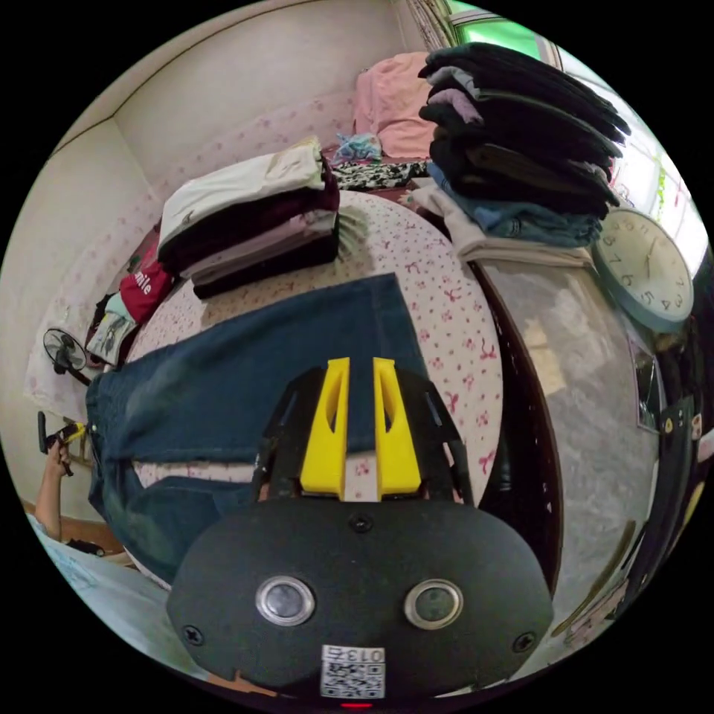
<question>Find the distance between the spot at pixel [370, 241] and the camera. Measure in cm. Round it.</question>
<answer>about 37 cm</answer>
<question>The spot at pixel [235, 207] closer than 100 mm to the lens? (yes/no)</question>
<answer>no</answer>
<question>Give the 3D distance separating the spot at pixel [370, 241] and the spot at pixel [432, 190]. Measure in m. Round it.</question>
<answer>about 0.17 m</answer>
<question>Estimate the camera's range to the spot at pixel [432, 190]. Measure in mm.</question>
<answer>about 314 mm</answer>
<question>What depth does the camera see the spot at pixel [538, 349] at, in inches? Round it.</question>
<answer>about 8 in</answer>
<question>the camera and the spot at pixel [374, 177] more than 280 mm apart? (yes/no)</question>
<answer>yes</answer>
